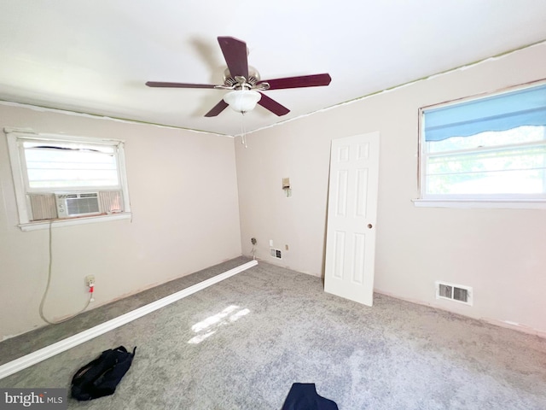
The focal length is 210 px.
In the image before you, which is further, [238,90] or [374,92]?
[374,92]

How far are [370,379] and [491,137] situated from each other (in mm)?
2258

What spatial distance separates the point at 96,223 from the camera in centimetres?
256

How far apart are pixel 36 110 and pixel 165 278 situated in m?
2.50

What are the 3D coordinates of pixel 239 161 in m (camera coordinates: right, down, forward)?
(-0.64, -0.82, 3.96)

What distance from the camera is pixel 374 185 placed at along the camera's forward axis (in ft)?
7.80

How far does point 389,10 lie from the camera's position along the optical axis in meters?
1.24

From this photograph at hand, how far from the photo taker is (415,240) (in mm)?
2232

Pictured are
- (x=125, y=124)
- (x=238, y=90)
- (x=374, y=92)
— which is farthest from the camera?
(x=125, y=124)

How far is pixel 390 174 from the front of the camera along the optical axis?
92.1 inches

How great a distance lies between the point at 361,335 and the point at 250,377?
1027mm

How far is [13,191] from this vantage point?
2.08 m

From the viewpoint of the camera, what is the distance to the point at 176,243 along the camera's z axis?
129 inches

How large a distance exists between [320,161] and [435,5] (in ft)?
5.82

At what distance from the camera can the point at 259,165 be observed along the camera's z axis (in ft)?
11.9

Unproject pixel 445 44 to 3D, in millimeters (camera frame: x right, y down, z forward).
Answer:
(1316, -1218, 1576)

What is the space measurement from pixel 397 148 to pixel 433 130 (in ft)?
1.10

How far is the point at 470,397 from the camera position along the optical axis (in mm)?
1296

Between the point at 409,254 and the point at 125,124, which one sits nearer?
the point at 409,254

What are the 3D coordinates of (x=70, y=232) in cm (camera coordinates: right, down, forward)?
(-234, 32, 239)

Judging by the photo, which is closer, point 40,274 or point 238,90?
point 238,90

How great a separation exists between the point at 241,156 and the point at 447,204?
312 cm

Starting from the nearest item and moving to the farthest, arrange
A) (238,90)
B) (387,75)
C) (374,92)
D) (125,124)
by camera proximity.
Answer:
(238,90) < (387,75) < (374,92) < (125,124)
